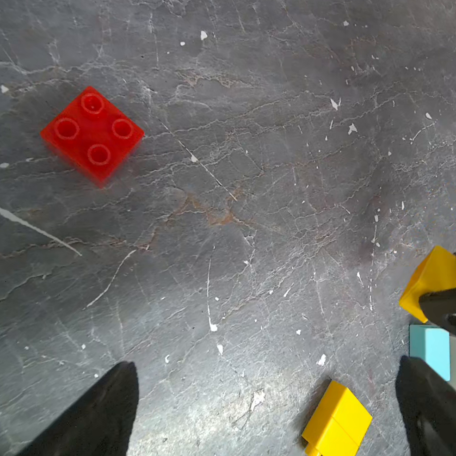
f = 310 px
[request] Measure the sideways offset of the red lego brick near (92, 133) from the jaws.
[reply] 82 millimeters left
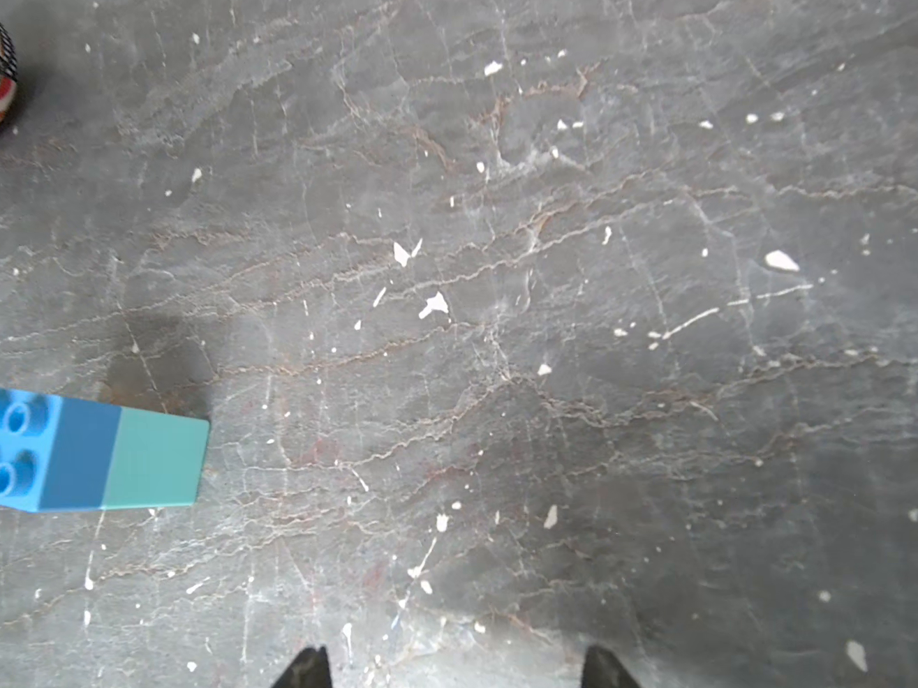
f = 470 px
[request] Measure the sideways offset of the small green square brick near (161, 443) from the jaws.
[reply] 108 millimeters left
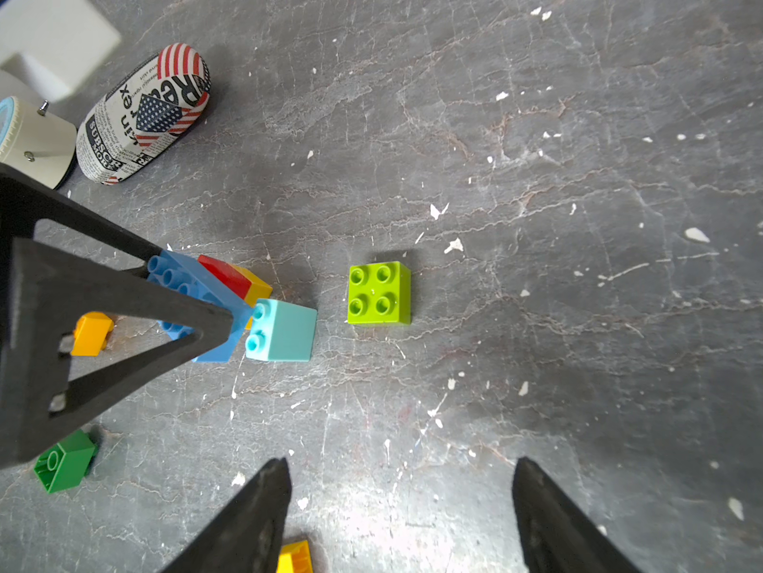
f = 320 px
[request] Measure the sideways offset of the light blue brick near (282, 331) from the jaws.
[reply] 71 millimeters left
